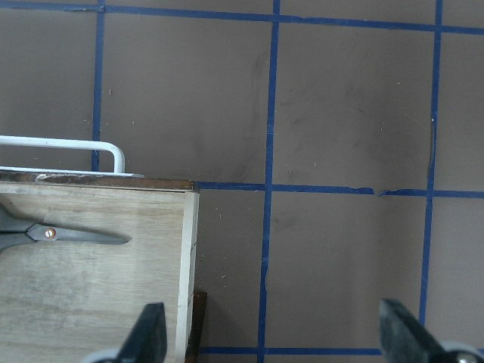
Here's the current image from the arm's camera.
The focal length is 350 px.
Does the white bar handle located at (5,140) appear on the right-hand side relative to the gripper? No.
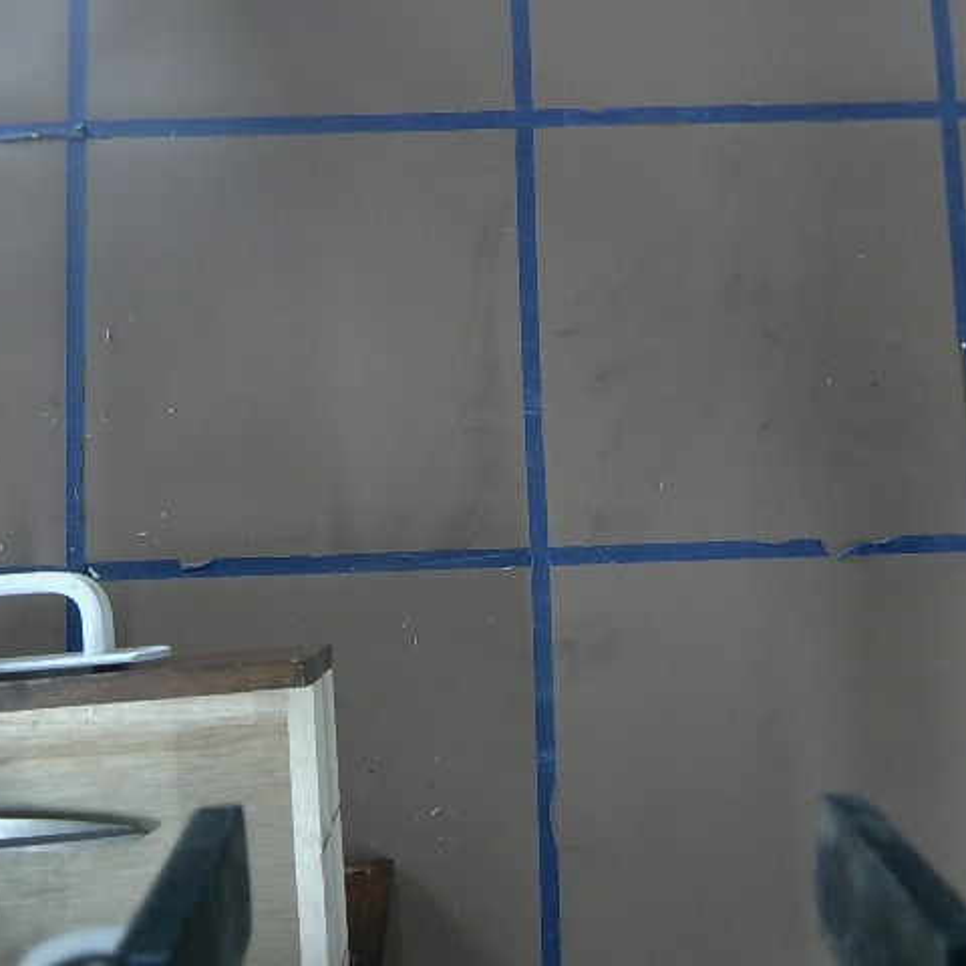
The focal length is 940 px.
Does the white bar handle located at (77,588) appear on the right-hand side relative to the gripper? No.
